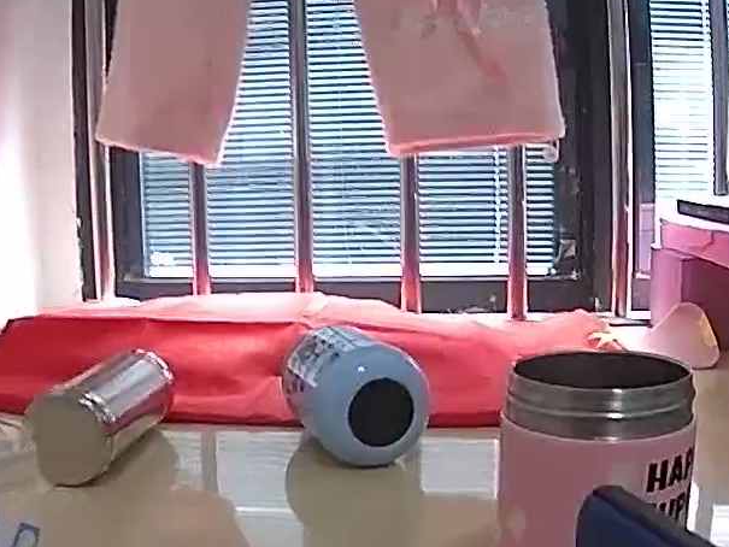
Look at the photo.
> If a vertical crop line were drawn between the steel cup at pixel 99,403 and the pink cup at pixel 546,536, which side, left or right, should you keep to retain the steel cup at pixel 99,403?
left
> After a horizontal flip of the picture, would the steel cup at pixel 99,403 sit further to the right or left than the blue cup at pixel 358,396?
right
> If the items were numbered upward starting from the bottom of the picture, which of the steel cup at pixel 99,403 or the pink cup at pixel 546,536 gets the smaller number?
the pink cup
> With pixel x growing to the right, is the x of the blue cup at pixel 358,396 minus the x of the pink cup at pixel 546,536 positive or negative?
negative
